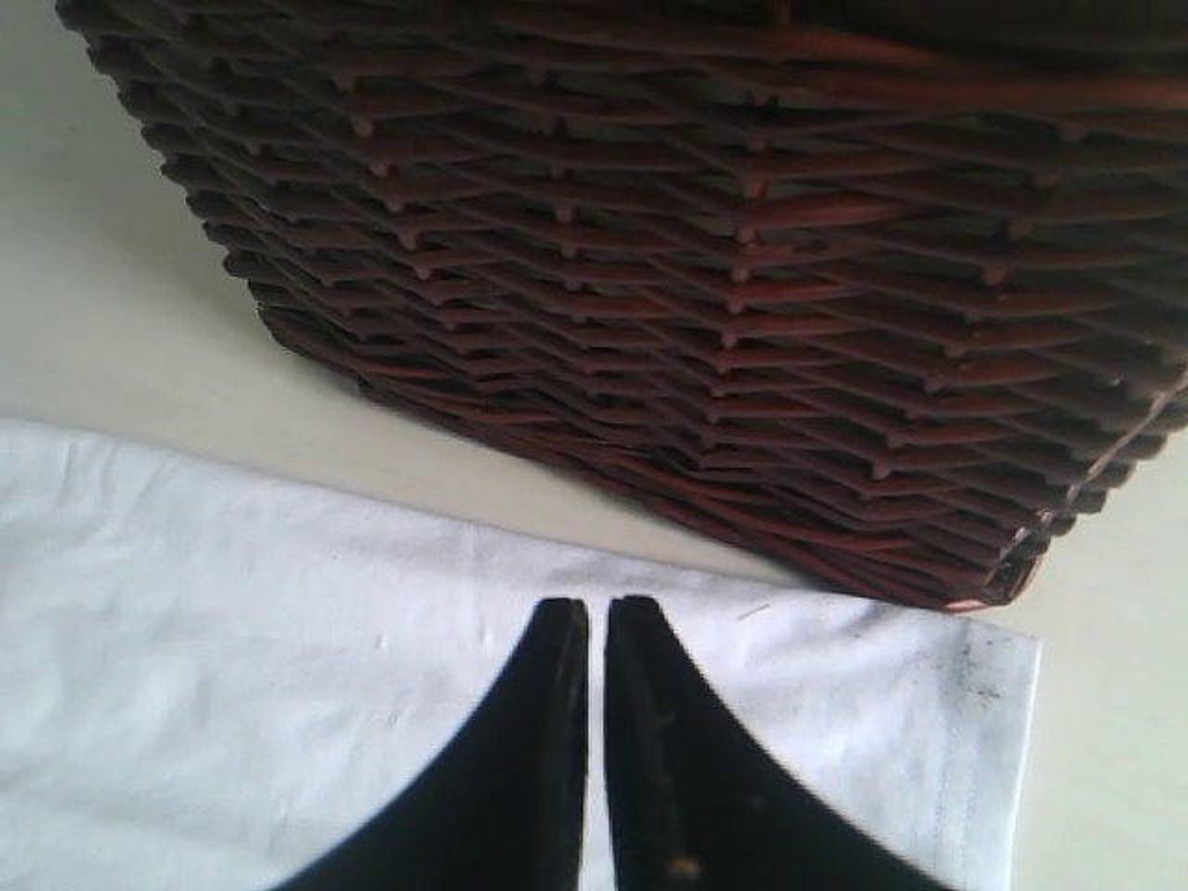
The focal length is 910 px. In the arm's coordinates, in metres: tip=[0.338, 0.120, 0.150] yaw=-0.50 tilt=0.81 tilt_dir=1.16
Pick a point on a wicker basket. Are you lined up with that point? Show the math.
Wicker basket: pixel (708, 281)
Going straight down, the gripper lands at: (633, 772)
Offset right in the picture: about 0.021 m
Offset up in the picture: about 0.085 m
Picture right, in the arm's axes = (cos(yaw), sin(yaw)) = (cos(-0.50), sin(-0.50)) = (0.878, -0.479)
Picture up, in the arm's axes = (-sin(yaw), cos(yaw)) = (0.479, 0.878)
Move = offset right * picture right + offset up * picture up = 0.021 * (0.878, -0.479) + 0.085 * (0.479, 0.878) = (0.059, 0.065) m
Goal = tip + move = (0.338, 0.120) + (0.059, 0.065) = (0.397, 0.185) m
Distance to move = sqrt(0.059^2 + 0.065^2) = 0.088 m
Lined up (within 0.02 m)? 0.088 >= 0.02, so no
